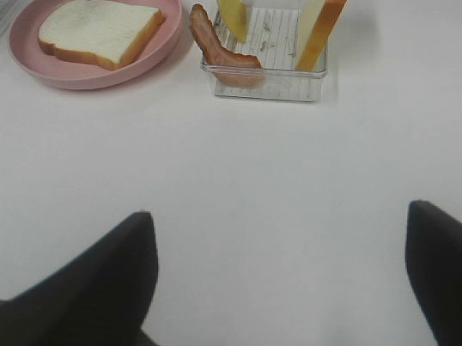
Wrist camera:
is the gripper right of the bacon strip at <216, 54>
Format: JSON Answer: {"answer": true}
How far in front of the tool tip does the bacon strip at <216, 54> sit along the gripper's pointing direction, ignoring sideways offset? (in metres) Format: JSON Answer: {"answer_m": 0.352}
